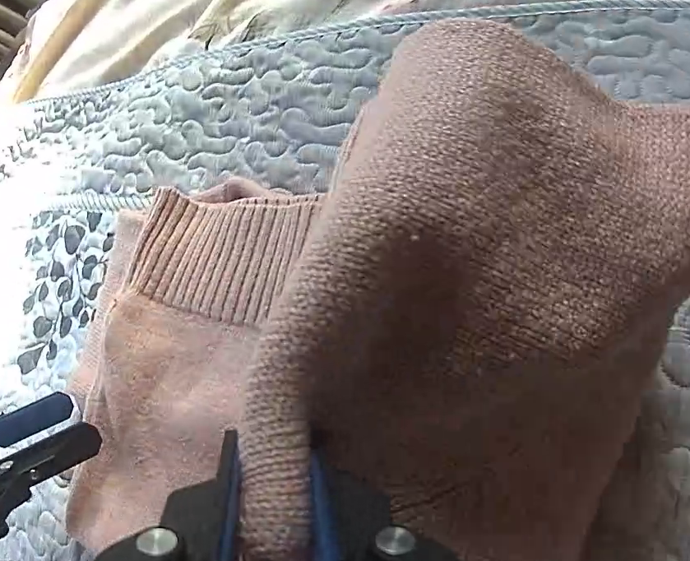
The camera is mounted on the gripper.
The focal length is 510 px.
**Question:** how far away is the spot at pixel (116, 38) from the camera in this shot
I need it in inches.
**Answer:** 20.7 inches.

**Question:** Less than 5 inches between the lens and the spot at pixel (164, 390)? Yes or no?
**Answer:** No.

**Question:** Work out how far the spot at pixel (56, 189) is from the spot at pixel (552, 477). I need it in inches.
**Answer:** 20.2 inches.

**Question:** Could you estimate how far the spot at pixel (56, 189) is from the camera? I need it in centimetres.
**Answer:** 46.4 centimetres.

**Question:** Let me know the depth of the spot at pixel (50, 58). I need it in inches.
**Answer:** 23.6 inches.

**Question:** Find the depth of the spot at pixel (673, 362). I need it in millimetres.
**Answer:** 193 millimetres.

